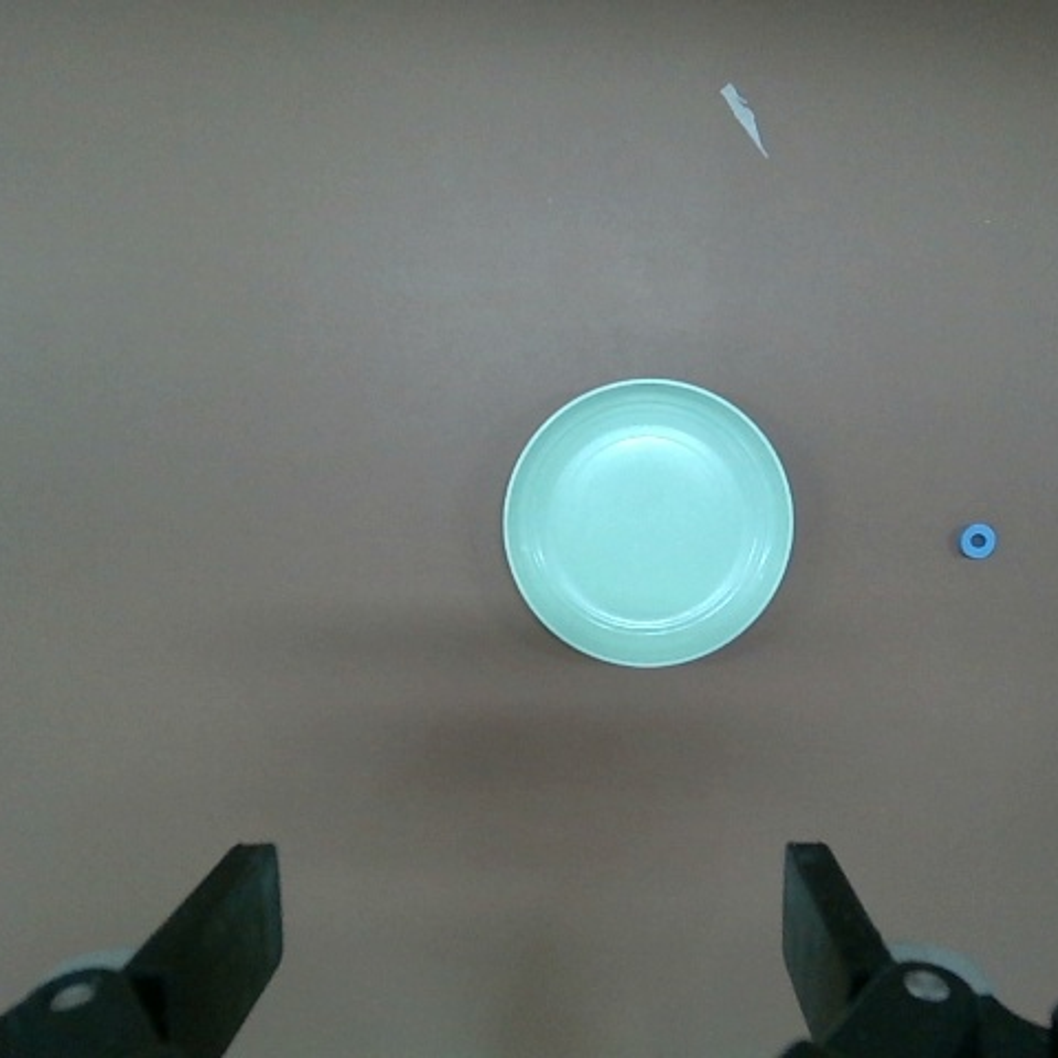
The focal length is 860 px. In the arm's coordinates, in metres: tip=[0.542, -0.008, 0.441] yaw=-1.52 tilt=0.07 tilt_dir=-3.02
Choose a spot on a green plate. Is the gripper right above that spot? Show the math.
Green plate: at (646, 523)
Spot straight below the gripper: (571, 530)
Error right in the picture: about 0.053 m
Error up in the picture: about 0.003 m
Picture right, in the arm's axes = (cos(yaw), sin(yaw)) = (cos(-1.52), sin(-1.52)) = (0.051, -0.999)
Picture up, in the arm's axes = (-sin(yaw), cos(yaw)) = (0.999, 0.051)
Move = error right * picture right + error up * picture up = 0.053 * (0.051, -0.999) + 0.003 * (0.999, 0.051) = (0.006, -0.053) m
New position = tip + move = (0.542, -0.008) + (0.006, -0.053) = (0.548, -0.061) m
Length of the move = sqrt(0.006^2 + (-0.053)^2) = 0.053 m
Lined up (within 0.02 m)? 0.053 >= 0.02, so no
